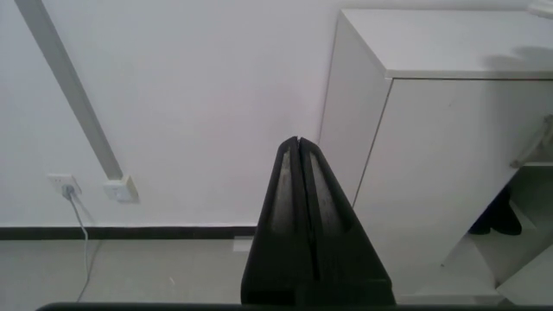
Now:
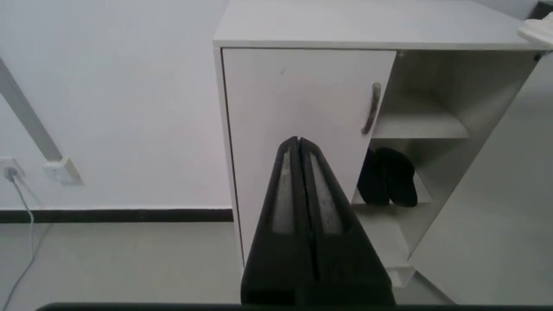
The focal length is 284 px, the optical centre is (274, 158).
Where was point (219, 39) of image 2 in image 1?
[394, 69]
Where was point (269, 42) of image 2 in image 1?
[450, 72]
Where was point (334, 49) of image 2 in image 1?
[519, 78]
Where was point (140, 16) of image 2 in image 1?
[232, 29]
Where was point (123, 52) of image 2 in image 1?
[207, 67]
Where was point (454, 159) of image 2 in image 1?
out of view
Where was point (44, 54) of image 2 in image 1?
[122, 70]
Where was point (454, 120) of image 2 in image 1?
out of view
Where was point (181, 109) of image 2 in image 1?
[258, 126]
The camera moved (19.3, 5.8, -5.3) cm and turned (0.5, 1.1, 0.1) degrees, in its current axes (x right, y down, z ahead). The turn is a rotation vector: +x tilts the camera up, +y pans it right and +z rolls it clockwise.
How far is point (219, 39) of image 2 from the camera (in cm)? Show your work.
In image 1: (394, 69)
Lens distortion: small
Without the rotation = (394, 69) rotated by (-0.5, -1.1, -0.1) degrees = (387, 72)
Shift in x = 387 - 219 = 168 px
Pixels from centre = 387 - 274 = 113 px
Depth = (focal length · move right - pixels from centre · move ahead) / shift = (284 · 19.3 - 113 · (-5.3)) / 168 = (5481.2 - (-598.9)) / 168 = 6080.1 / 168 = 36.2 cm
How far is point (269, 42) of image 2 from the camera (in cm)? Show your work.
In image 1: (450, 72)
Lens distortion: small
Without the rotation = (450, 72) rotated by (-0.5, -1.1, -0.1) degrees = (442, 75)
Shift in x = 442 - 269 = 173 px
Pixels from centre = 442 - 274 = 168 px
Depth = (focal length · move right - pixels from centre · move ahead) / shift = (284 · 19.3 - 168 · (-5.3)) / 173 = (5481.2 - (-890.4)) / 173 = 6371.6 / 173 = 36.8 cm
